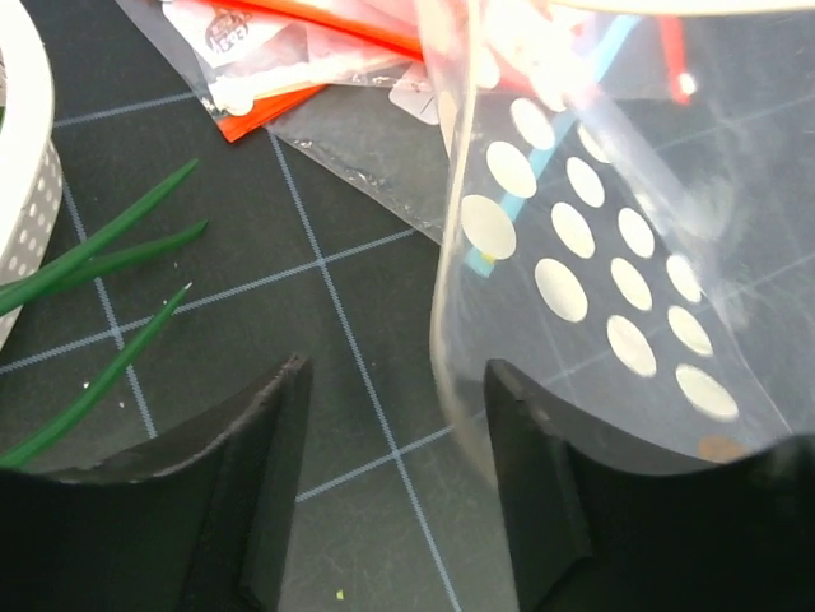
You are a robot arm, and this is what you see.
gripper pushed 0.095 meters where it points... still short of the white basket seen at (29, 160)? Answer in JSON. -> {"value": false}
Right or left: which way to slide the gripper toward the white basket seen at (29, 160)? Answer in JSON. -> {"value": "left"}
